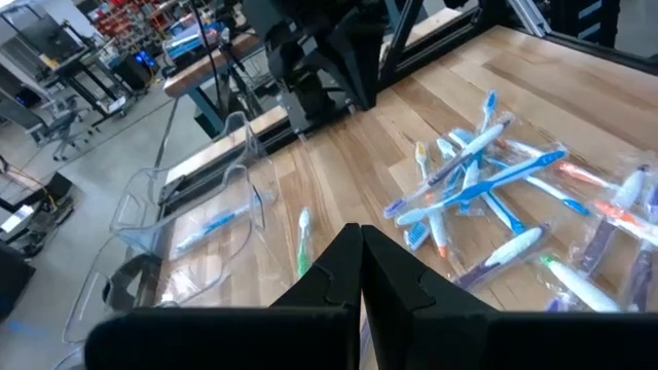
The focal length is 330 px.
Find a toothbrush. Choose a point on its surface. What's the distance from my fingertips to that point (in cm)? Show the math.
Where the fingertips would meet: pixel (362, 246), depth ~ 11.0 cm
Toothbrush: pixel (533, 164), depth ~ 34.8 cm
Forward = object depth - fingertip depth = 34.8 - 11.0 = 23.8 cm
Right of the fingertips ~ 20.3 cm
Down from the fingertips ~ -4.3 cm
Total distance = sqrt(forward**2 + right**2 + down**2) = sqrt(23.8**2 + 20.3**2 + (-4.3)**2) = 31.6 cm
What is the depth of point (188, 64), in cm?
160.2
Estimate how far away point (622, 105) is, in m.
0.372
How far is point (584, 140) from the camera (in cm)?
36.3
